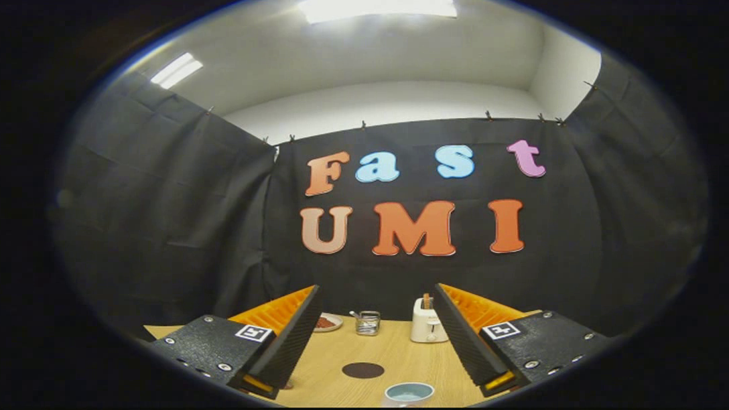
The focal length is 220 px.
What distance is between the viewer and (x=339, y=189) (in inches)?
51.57

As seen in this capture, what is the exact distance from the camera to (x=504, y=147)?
3.285 feet

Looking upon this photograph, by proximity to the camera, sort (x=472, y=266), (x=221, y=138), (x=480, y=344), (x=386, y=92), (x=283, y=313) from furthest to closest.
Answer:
(x=386, y=92)
(x=221, y=138)
(x=472, y=266)
(x=283, y=313)
(x=480, y=344)

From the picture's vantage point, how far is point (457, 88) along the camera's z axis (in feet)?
5.287

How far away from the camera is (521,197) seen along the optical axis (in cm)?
89.0

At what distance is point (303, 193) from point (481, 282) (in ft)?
3.925

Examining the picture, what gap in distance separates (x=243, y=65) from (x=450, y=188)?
2430 mm

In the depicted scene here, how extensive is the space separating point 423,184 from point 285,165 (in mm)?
1038

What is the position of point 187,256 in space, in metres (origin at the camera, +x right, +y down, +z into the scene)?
(-1.020, 0.323, 0.916)

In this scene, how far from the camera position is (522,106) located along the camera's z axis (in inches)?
54.56

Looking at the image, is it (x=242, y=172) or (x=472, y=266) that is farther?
(x=242, y=172)

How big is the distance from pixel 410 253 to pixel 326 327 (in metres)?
0.559

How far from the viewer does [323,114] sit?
1917 mm

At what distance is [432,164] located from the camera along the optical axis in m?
1.132

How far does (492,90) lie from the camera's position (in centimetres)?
152.2

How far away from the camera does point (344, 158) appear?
1372mm

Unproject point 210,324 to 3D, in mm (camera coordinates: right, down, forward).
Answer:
(-71, 61, 66)

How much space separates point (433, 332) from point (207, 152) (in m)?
1.628

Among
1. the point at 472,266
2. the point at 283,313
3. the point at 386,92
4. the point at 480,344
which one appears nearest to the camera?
the point at 480,344

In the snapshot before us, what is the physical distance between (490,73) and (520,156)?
1428mm

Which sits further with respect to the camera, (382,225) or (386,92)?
(386,92)

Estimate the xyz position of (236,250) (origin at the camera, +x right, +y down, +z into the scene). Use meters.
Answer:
(-0.828, 0.332, 1.221)

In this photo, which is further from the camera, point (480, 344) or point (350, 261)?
point (350, 261)
